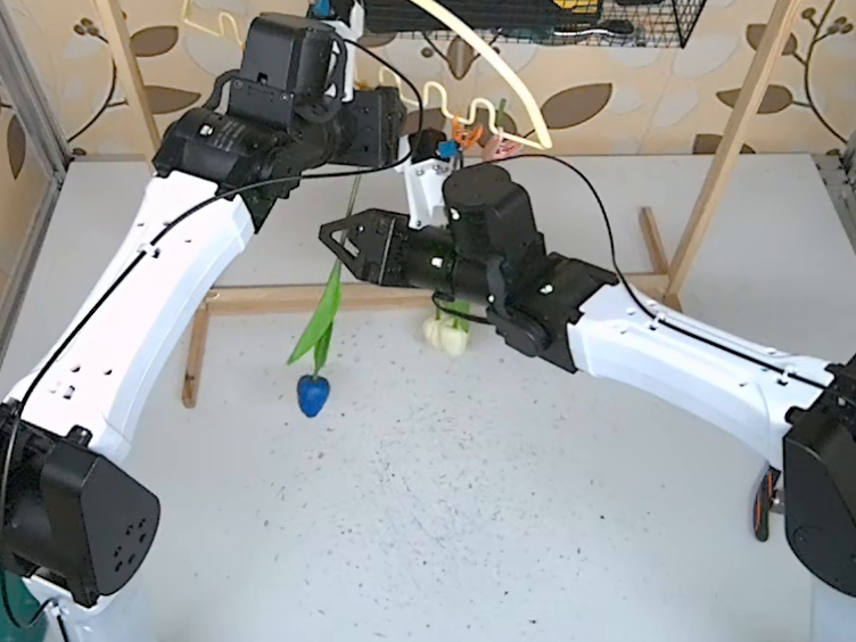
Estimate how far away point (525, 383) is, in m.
0.992
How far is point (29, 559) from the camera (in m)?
0.510
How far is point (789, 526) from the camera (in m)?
0.526
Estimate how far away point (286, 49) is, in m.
0.577
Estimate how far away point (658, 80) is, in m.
1.155
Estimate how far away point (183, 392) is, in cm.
97.4
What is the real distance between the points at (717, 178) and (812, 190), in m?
0.408
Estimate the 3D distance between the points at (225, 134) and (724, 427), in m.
0.384
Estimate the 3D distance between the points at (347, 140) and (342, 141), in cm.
1.2
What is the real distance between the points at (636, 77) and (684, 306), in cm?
32.7
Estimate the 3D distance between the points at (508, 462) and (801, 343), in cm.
40.1
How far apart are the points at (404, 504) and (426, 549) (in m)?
0.053
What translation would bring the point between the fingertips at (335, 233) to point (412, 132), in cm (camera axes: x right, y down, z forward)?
7.6, -9.4, -4.7
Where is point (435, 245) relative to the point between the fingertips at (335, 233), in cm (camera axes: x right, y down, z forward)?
9.6, 1.1, -9.2
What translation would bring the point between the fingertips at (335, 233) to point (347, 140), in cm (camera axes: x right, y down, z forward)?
2.2, -7.6, -13.3
